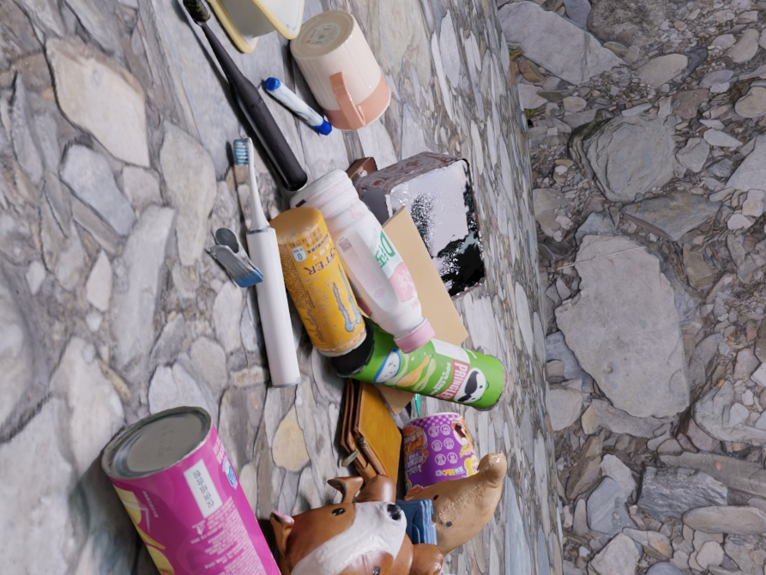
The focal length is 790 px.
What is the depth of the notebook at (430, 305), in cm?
92.0
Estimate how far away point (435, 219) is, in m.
0.930
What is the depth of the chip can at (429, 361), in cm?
90.6
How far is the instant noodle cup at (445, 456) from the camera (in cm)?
104.0
